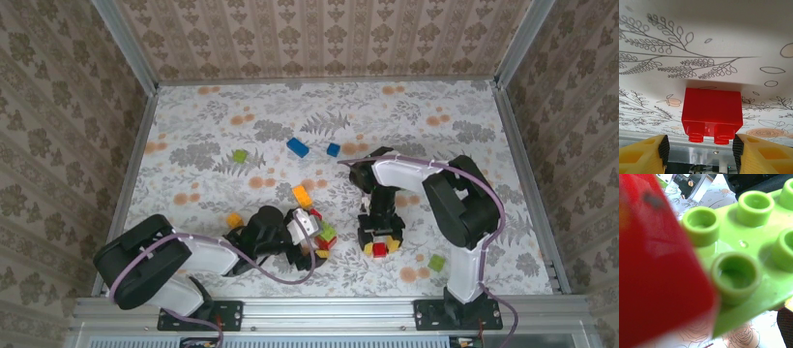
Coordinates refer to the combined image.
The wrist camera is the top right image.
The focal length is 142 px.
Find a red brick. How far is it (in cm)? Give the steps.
Location: (712, 110)
Opposite edges: (682, 114), (742, 119)
Size in pixels = √((742 − 682)² + (119 − 114)²) = 60 px
Physical size ≈ 3.2 cm
Distance = focal length × physical size / size in pixels = 142 × 3.2 / 60 = 7.6 cm
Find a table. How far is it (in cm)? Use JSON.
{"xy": [691, 36], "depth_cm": 5.0}
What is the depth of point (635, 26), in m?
0.049
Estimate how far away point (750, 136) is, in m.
0.083
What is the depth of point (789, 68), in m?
0.060
